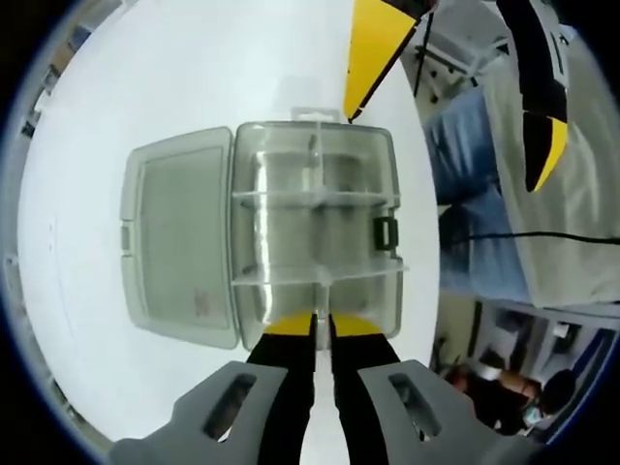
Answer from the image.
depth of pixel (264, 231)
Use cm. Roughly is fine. 17 cm.
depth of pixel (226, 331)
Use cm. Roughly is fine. 13 cm.
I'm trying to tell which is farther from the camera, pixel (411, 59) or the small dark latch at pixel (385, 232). Pixel (411, 59).
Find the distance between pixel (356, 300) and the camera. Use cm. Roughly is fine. 18 cm.
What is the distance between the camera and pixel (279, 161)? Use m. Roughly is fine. 0.18 m.
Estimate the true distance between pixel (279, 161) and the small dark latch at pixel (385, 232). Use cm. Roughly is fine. 11 cm.
